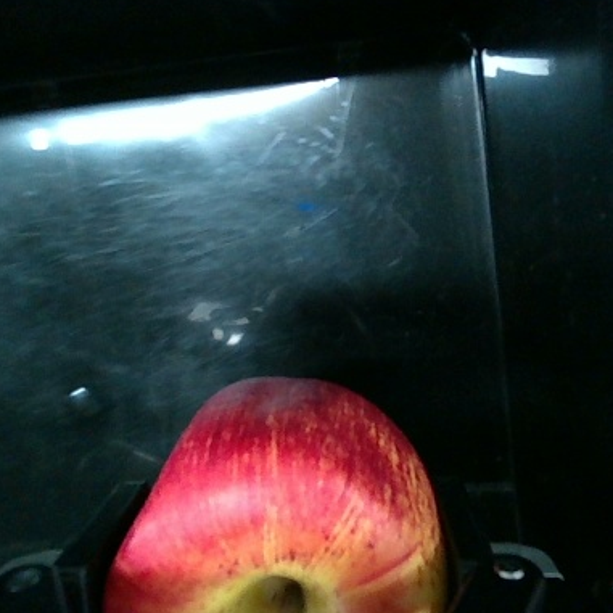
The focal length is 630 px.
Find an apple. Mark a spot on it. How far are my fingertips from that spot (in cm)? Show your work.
Where the fingertips would meet: at (290, 504), depth ≈ 16.4 cm
Apple: at (283, 528), depth ≈ 11.4 cm
Forward = object depth - fingertip depth = 11.4 - 16.4 = -5.0 cm
Right of the fingertips ≈ 0.2 cm
Down from the fingertips ≈ -1.5 cm
Total distance = √(forward² + right² + down²) = √((-5.0)² + 0.2² + (-1.5)²) = 5.2 cm
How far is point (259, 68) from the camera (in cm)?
20.5
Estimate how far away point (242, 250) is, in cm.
21.3
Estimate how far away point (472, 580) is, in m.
0.11
